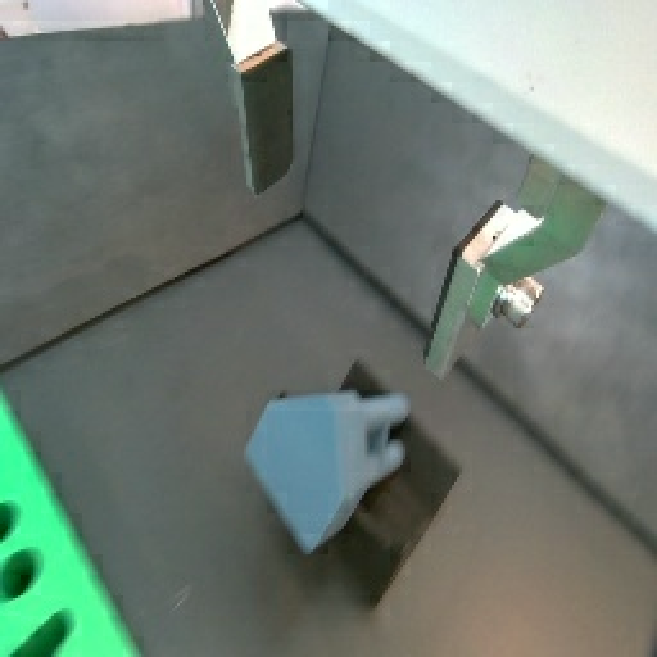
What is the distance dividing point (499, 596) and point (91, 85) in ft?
1.702

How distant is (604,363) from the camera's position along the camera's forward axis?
397mm

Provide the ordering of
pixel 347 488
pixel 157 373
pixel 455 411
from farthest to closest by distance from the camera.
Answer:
1. pixel 455 411
2. pixel 157 373
3. pixel 347 488

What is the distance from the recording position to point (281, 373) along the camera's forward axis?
0.412 m

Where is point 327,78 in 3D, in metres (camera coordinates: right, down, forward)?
(0.009, -0.275, 0.579)

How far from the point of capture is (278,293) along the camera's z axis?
47.9 centimetres

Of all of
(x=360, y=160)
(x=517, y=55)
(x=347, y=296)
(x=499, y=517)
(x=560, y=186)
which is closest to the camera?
(x=517, y=55)

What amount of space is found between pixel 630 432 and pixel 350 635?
305 millimetres

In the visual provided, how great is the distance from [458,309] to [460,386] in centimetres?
34.6

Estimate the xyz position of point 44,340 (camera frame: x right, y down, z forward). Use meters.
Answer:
(-0.262, 0.006, 0.377)

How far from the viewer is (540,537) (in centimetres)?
35.4

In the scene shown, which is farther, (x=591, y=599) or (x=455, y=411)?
(x=455, y=411)

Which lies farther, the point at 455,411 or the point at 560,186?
the point at 455,411

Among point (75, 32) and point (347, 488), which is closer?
point (347, 488)

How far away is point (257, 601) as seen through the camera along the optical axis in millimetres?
291

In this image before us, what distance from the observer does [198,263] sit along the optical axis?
18.54 inches

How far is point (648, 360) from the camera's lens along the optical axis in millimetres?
384

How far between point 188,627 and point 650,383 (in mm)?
436

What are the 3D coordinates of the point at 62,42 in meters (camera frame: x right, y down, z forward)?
(-0.253, -0.213, 0.391)

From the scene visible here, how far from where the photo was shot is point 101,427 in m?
0.347

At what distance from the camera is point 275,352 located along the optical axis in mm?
427

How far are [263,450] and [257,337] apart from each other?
0.198 meters

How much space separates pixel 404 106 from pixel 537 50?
1.651ft
